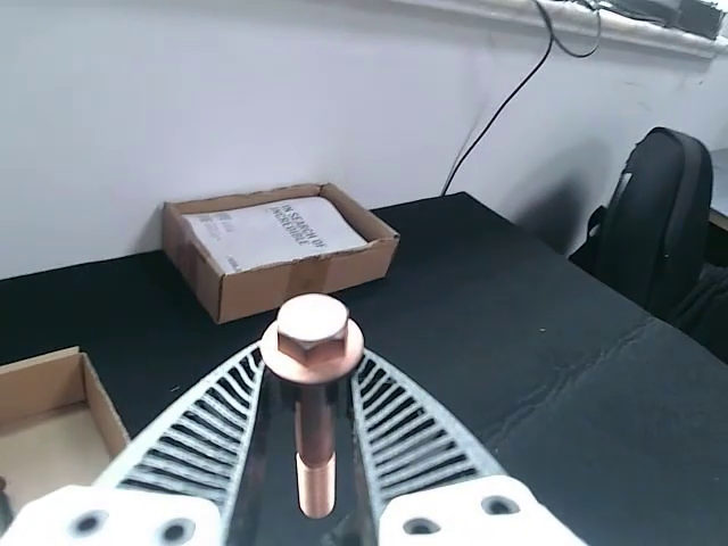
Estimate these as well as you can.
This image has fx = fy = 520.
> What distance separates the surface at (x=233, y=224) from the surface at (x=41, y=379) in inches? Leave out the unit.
7.9
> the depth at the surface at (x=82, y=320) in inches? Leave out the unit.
14.4
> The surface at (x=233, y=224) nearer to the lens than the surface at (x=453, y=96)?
yes
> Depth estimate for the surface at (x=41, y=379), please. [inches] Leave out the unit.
11.8
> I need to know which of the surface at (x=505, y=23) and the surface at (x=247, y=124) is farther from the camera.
surface at (x=505, y=23)
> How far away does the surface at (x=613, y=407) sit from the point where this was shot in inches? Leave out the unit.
19.1
